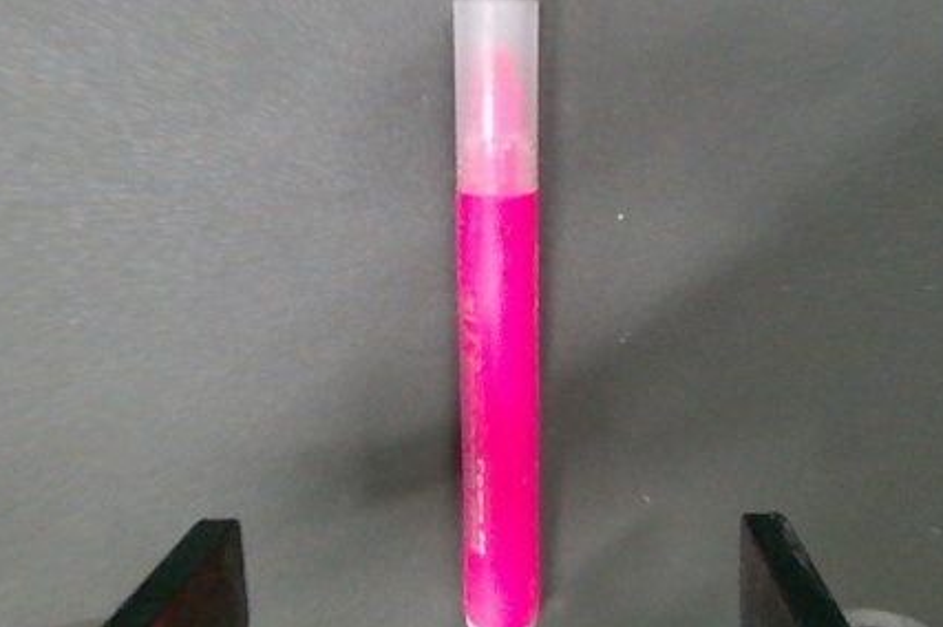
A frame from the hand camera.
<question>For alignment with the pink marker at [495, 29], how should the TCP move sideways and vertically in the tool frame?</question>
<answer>left 0.0 in and up 4.1 in</answer>
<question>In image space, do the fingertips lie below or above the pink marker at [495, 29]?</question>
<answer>below</answer>
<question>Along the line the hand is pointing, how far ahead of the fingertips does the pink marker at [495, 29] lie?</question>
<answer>0.3 in</answer>
